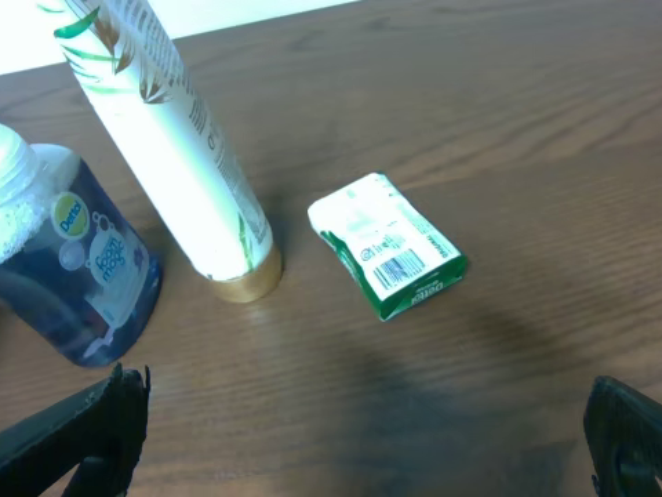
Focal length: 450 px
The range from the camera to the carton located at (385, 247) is 0.24 metres.
